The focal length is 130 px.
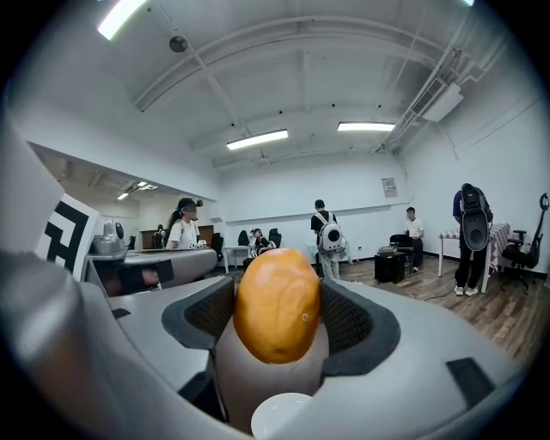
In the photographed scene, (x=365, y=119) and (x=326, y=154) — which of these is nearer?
(x=365, y=119)

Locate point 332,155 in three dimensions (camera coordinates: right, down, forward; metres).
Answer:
(1.753, -1.896, 3.687)

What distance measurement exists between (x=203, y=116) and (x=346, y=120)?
11.153 feet

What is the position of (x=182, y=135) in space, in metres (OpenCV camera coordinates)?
(-2.464, -2.133, 2.707)

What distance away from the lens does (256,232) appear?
134.46 inches

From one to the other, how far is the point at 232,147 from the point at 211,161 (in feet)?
5.881

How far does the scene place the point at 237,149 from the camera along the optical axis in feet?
11.652

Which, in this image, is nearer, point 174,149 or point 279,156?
point 174,149

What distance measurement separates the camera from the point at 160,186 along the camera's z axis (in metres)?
2.353

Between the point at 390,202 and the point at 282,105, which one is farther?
the point at 390,202

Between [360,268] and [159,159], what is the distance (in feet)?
17.534

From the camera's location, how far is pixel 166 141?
2266 millimetres

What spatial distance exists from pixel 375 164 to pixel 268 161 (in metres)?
3.357

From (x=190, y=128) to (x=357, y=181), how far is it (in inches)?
189.31

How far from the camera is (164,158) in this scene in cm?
228.8

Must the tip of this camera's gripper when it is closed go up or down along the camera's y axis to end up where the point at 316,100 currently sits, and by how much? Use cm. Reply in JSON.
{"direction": "up", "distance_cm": 245.9}

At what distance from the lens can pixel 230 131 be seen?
289.9 centimetres

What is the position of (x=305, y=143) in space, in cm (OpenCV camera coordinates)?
(86.0, -211.5, 346.8)

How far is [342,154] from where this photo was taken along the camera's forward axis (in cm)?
361.1

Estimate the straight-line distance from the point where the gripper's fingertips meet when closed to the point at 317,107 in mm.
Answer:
3412

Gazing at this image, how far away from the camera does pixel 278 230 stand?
13.086ft

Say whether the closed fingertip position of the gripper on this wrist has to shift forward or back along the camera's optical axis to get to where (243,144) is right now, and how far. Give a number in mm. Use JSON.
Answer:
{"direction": "forward", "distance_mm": 2509}

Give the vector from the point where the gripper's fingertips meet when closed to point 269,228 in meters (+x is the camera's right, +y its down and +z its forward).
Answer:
(-0.193, 0.328, 3.950)

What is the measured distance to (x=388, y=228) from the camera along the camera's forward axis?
321.2 cm

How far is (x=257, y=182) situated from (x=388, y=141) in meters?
4.215
